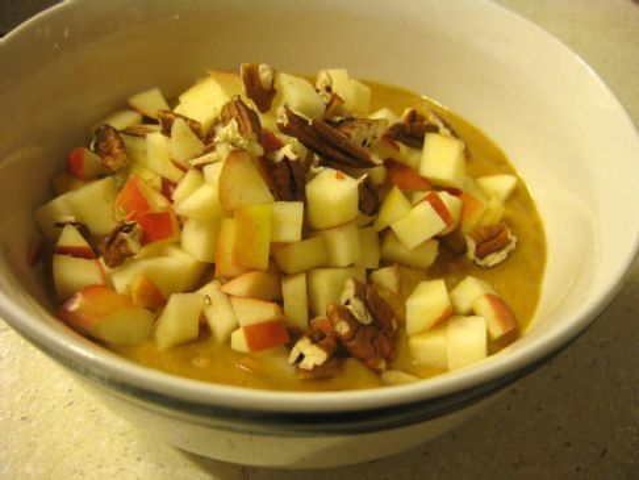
<question>distance from camera to the pecan at (326, 142), in centimetres?</question>
<answer>approximately 33.0 cm</answer>
<question>What is the distance between the camera and the diced apple cube at (218, 312), in centimetres?</question>
<answer>approximately 31.4 cm</answer>
<question>How much distance separates the camera from the apple cube with red skin at (107, 316), in centimetres?</question>
<answer>approximately 30.6 cm</answer>
<question>Estimate the distance from the camera to the spot at pixel (83, 403). Use centimetres.</question>
<answer>approximately 32.3 cm</answer>
<question>Is the spot at pixel (413, 300) further away from the camera than the spot at pixel (145, 29)?</question>
<answer>no</answer>
<question>How far apart, point to point, are the apple cube with red skin at (107, 316) and the diced apple cube at (218, 312), in centimetres?</question>
<answer>approximately 3.1 cm</answer>
<question>how far between the pecan at (326, 142) and the spot at pixel (83, 403)
Use centimetres.</question>
<answer>approximately 10.4 cm</answer>
